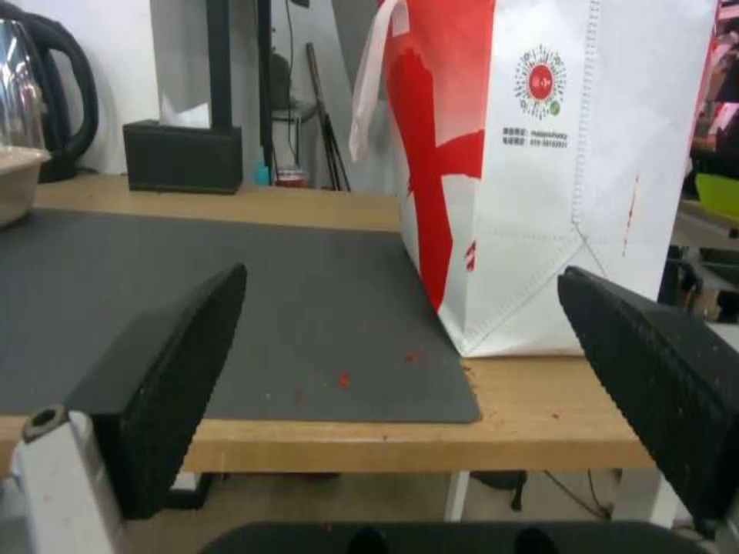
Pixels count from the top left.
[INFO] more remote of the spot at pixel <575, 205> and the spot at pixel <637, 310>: the spot at pixel <575, 205>
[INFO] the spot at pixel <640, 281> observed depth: 0.34 meters
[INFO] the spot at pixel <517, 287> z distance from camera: 0.34 meters
